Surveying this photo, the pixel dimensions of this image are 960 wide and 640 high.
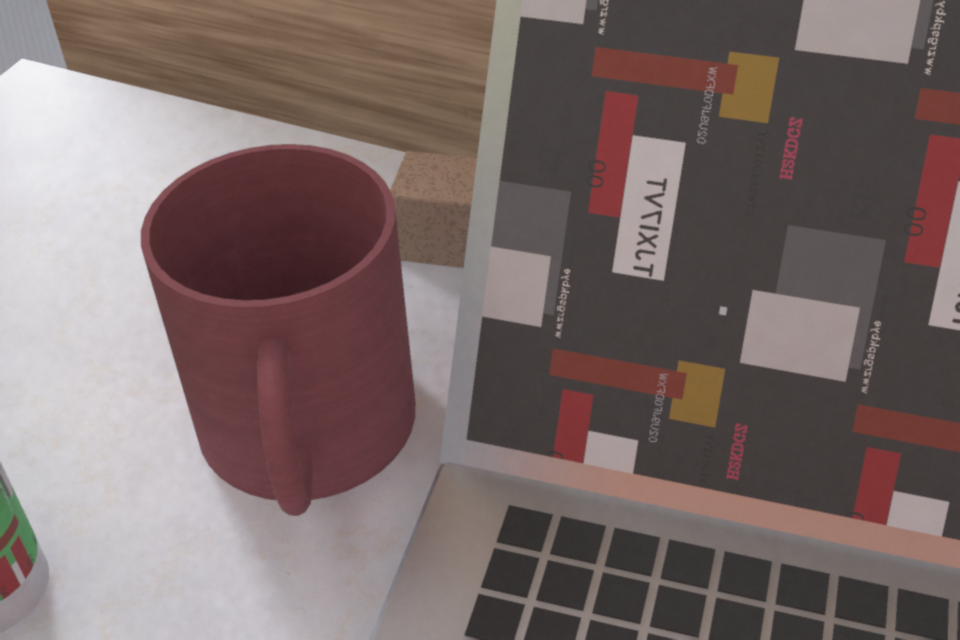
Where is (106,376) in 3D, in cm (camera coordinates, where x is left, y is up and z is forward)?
(15.3, -2.3, 50.9)

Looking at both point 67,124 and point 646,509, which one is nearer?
point 646,509

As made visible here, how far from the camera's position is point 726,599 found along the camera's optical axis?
409 mm

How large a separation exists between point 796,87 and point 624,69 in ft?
0.184

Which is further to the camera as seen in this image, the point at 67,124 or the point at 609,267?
the point at 67,124

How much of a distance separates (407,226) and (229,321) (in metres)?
0.156

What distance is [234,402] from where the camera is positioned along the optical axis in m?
0.425

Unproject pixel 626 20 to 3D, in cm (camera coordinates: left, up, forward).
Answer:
(-4.8, 9.9, 41.0)

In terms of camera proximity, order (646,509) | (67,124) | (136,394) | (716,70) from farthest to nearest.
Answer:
(67,124) → (136,394) → (646,509) → (716,70)

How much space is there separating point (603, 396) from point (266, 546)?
0.433 feet

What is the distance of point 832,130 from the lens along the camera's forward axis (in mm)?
399

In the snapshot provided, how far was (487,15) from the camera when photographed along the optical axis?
0.589 meters

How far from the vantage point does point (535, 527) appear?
0.432 meters

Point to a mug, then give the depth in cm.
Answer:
(316, 335), 40.5 cm

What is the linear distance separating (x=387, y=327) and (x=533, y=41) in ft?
0.359

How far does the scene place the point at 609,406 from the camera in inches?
17.13

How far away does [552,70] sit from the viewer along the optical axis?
419 millimetres

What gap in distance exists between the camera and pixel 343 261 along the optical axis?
0.483 meters
